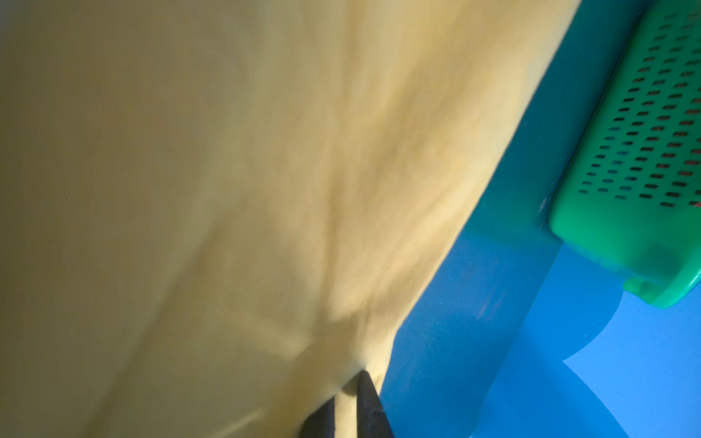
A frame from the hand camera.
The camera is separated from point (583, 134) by 0.217 metres.
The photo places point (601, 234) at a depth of 0.205 metres.
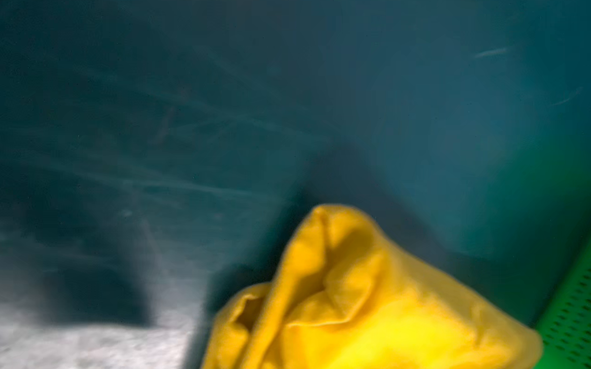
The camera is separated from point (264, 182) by 0.110 metres.
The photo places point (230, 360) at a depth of 0.113 metres.
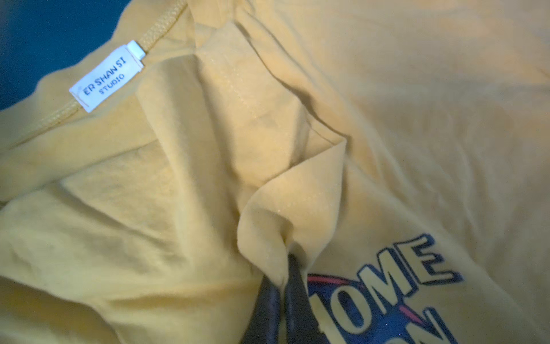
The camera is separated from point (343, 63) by 0.110 metres.
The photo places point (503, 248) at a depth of 0.098 metres.
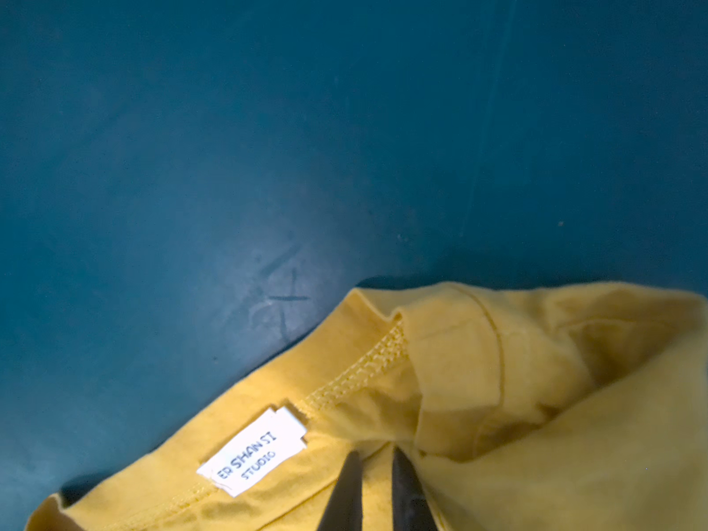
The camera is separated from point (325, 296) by 0.083 metres.
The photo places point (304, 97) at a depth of 0.070 metres.
